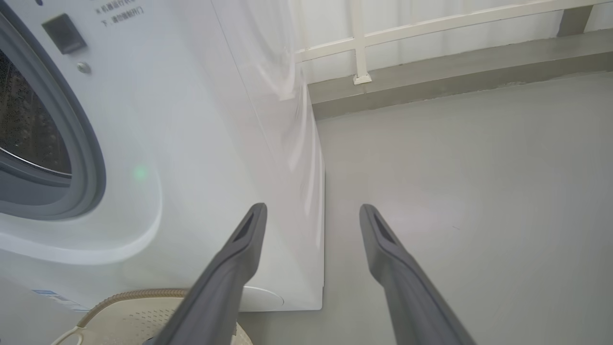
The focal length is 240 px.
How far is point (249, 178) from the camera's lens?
0.213 metres

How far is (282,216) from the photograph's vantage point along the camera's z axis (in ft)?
0.878

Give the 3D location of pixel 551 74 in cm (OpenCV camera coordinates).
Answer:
(91.5, -43.6, 82.8)

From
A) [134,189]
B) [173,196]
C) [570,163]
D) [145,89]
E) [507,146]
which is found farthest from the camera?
[507,146]

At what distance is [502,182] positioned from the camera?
1.803 feet

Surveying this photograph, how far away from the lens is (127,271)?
34.7 centimetres

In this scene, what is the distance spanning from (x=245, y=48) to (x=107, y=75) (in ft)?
0.375

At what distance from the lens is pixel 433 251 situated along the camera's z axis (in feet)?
1.535

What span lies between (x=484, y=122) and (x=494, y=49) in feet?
1.723

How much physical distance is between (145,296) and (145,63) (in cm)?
37.6

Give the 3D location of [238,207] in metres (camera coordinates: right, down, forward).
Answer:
(-0.069, 0.017, 0.239)

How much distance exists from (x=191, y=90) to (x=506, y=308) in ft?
1.709

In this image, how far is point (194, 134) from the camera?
0.185 metres

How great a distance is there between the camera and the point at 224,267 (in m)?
0.073

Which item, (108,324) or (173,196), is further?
(108,324)

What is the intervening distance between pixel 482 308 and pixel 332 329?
0.820 feet

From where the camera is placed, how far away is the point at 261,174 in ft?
0.734

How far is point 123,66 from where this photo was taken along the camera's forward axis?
0.152 meters

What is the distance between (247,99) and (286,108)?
136mm

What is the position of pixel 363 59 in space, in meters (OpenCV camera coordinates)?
(0.243, -0.558, 0.992)

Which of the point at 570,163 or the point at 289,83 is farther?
the point at 570,163

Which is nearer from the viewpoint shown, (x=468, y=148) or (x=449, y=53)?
(x=468, y=148)

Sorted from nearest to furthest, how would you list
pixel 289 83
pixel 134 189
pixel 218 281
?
pixel 218 281 < pixel 134 189 < pixel 289 83
